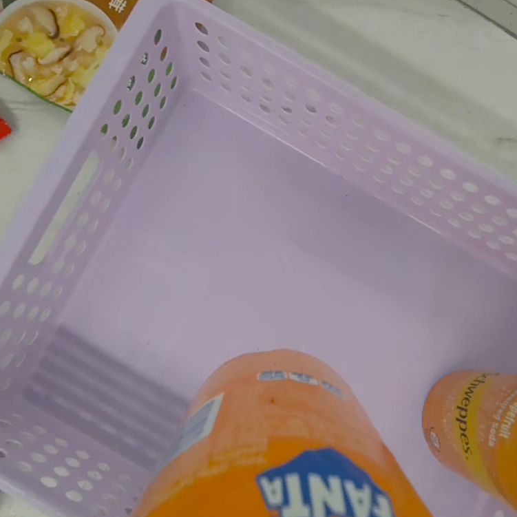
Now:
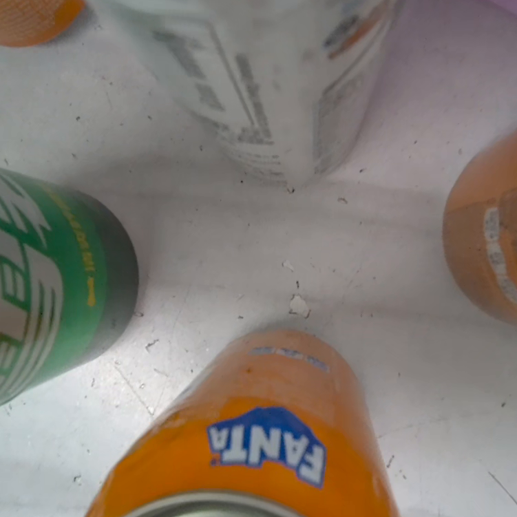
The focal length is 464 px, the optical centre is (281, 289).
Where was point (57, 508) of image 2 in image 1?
out of view
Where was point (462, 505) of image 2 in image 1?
out of view
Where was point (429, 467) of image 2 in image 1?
out of view
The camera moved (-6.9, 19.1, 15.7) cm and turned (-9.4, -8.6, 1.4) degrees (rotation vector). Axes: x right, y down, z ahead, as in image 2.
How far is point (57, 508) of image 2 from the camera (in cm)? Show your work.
Same point in image 1: out of view, so can't triangulate
Estimated depth ~ 19.3 cm
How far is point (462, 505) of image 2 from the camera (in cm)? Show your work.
Same point in image 1: out of view, so can't triangulate
Estimated depth ~ 18.2 cm
